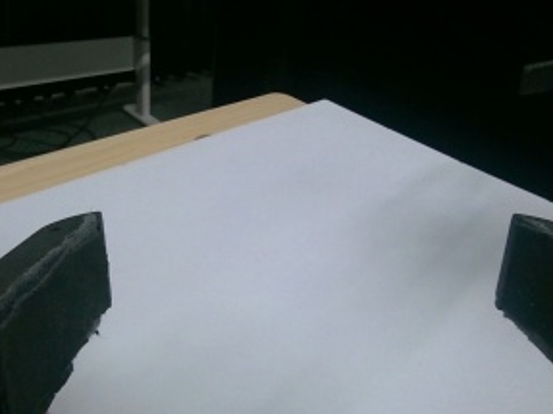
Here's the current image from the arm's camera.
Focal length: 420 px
Please report the distance between the lens and the surface at (434,226). Use mm. No need to be exact.
~476 millimeters.
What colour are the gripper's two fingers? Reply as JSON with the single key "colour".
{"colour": "black"}
Tell me the distance between the camera and the surface at (52,324). Use mm. No need to be exact.
~69 millimeters.
Distance between the bare tabletop at (305,251) and the surface at (207,6) please
Use mm. No need to be exact.
~2453 millimeters.
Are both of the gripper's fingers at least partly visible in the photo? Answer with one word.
Yes
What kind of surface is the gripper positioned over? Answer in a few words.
a table with a white covering
Judging by depth only, is the surface at (207,6) nearer to the viewer than the bare tabletop at (305,251)?
No.
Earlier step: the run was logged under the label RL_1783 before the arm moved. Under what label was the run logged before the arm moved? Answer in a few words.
RL_1783
